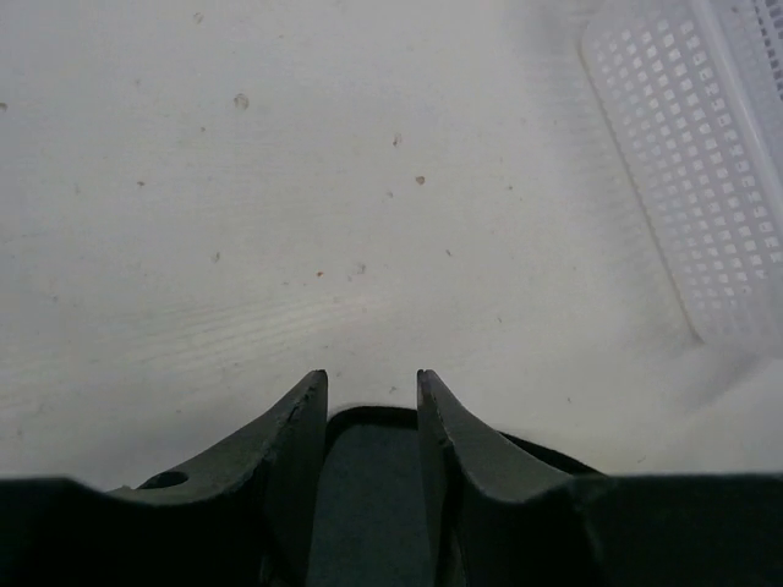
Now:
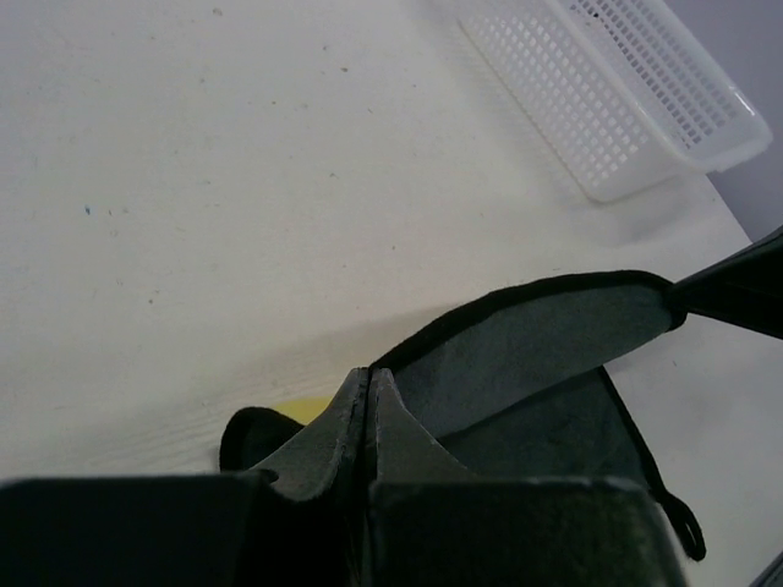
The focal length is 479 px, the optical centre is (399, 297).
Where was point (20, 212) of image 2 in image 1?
out of view
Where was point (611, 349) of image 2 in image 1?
out of view
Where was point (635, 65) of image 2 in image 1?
out of view
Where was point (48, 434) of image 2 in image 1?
out of view
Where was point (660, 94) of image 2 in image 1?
out of view
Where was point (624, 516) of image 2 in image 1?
on the gripper
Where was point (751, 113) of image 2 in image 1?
out of view
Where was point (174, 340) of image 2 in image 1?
out of view
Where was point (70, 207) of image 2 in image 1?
hidden
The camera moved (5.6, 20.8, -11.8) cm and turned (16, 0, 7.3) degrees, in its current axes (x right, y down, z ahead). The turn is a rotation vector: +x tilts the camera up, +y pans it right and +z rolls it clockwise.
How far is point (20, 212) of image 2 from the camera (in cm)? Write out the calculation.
In image 1: out of view, so can't triangulate
Depth by eye ≈ 24.3 cm
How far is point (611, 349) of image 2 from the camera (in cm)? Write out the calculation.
In image 1: out of view, so can't triangulate
Depth by eye ≈ 31.1 cm
